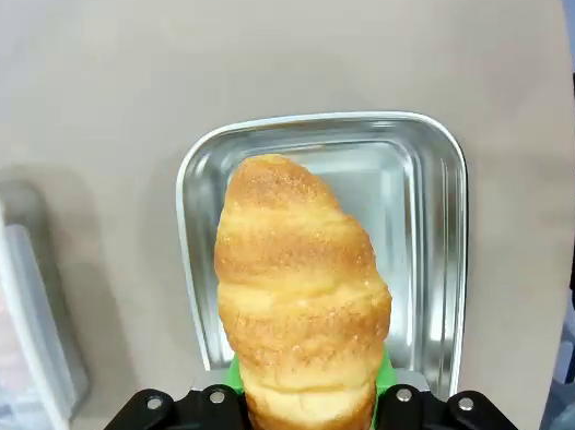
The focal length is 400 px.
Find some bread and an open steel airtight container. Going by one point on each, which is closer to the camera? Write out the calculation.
Bread: pixel (300, 295), depth ~ 9.9 cm
Open steel airtight container: pixel (439, 184), depth ~ 18.6 cm
Compare the depths: 9.9 < 18.6
Closer: bread
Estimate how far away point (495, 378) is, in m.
0.252
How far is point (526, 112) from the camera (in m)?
0.209
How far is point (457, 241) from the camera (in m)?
0.175
